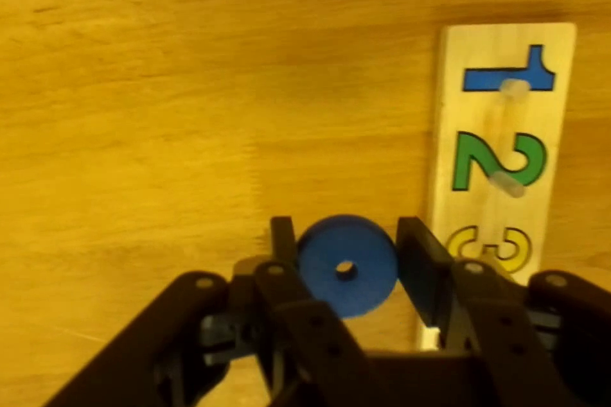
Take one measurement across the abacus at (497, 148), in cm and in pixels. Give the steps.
Physical size ≈ 5.4 cm
Endpoints: (435, 143), (558, 154)
Size in the image = √((558 − 435)² + (154 − 143)²) = 123 px
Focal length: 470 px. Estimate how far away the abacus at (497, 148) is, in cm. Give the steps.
Distance = focal length × physical size ÷ size in the image = 470 × 5.4 ÷ 123 = 20.6 cm
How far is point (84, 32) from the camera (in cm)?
21.4
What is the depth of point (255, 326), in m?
0.117
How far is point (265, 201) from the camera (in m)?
0.236
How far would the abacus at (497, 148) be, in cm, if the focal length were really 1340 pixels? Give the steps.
Distance = focal length × physical size ÷ size in the image = 1340 × 5.4 ÷ 123 = 58.8 cm
